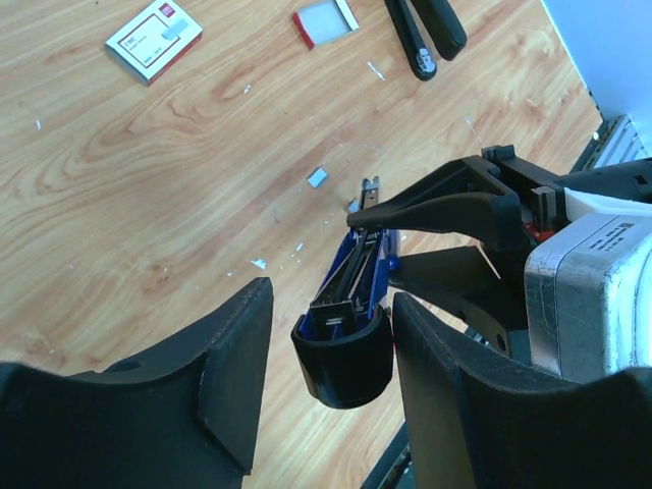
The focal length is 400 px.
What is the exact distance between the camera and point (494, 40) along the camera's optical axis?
1.809ft

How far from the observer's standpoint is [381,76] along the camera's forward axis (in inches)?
17.46

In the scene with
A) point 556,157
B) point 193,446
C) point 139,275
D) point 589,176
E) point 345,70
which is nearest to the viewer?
point 193,446

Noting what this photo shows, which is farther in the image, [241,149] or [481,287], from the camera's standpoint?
[241,149]

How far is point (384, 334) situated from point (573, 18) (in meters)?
0.80

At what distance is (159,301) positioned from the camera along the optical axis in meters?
0.31

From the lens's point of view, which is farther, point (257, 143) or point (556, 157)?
point (556, 157)

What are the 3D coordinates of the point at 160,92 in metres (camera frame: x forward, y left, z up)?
(0.325, 0.141, 0.128)

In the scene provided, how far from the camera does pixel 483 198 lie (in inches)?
6.18

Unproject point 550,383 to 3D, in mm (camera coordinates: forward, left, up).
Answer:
(69, -38, -24)

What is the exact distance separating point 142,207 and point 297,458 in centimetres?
25.4

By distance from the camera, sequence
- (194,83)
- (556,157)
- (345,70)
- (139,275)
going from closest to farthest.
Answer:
(139,275) < (194,83) < (345,70) < (556,157)

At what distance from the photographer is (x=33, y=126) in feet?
0.92

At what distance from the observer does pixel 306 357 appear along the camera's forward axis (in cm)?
12.0

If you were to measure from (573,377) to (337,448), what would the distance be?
30.8cm

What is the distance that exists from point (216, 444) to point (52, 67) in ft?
1.05

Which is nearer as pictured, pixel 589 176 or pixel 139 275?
pixel 589 176

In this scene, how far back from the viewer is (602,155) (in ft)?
2.19

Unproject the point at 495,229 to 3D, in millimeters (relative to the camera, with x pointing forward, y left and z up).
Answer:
(153, -63, 7)

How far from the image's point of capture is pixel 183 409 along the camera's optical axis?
0.244ft

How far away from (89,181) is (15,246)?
0.212 feet

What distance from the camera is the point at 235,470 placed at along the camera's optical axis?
0.11 meters

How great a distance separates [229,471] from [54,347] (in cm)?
24.1
